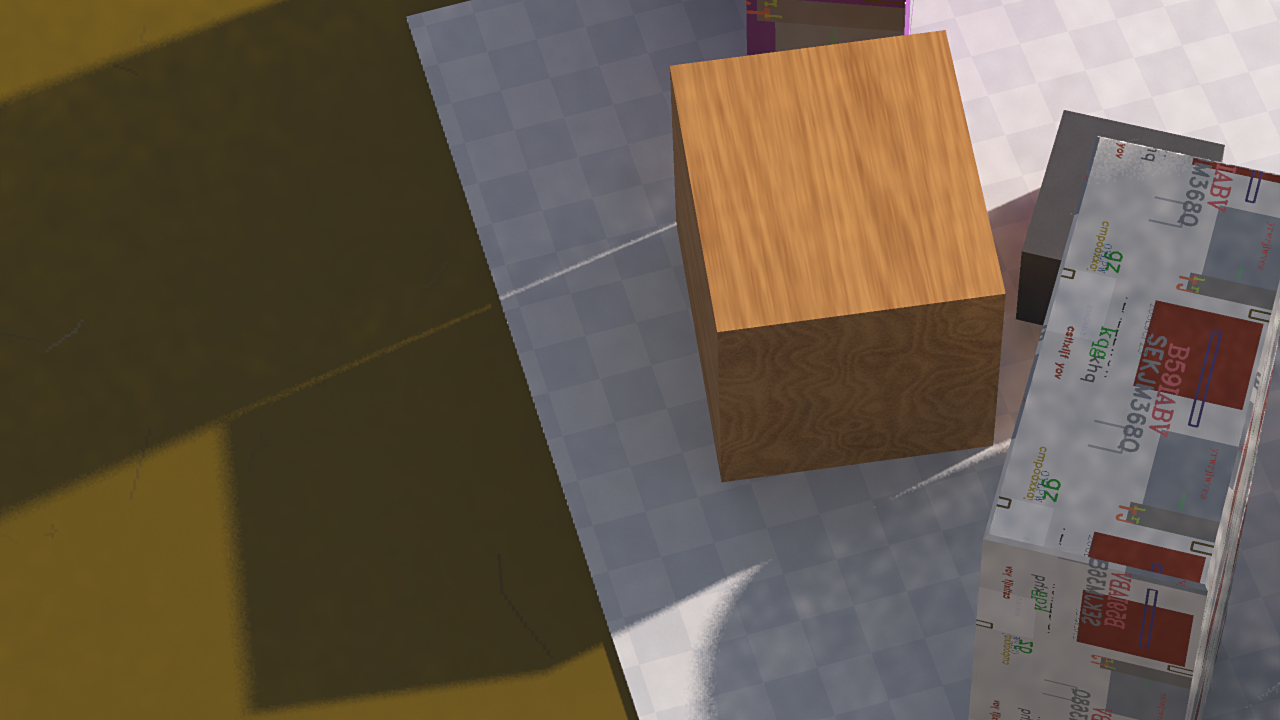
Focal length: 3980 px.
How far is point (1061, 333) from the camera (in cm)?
72.9
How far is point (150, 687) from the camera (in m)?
0.892
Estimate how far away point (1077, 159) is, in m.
0.926
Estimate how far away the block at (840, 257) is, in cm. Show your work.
Actual size: about 9.6 cm
Edges: (812, 47), (868, 462)
Apparent size = sqrt((868 - 812)^2 + (462 - 47)^2) = 419 px
Depth = focal length * actual size / apparent size = 3980 * 9.6 / 419 = 91.2 cm
